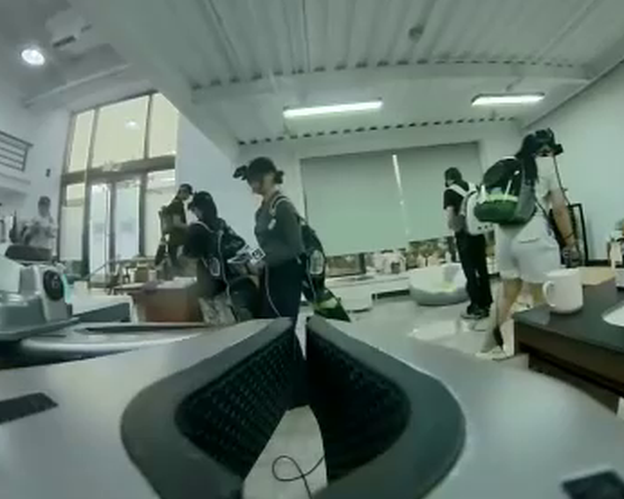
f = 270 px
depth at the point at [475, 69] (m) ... 2.51
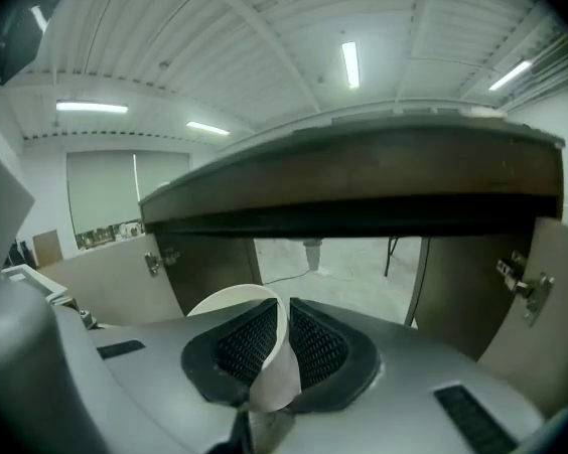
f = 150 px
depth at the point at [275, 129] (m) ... 3.91
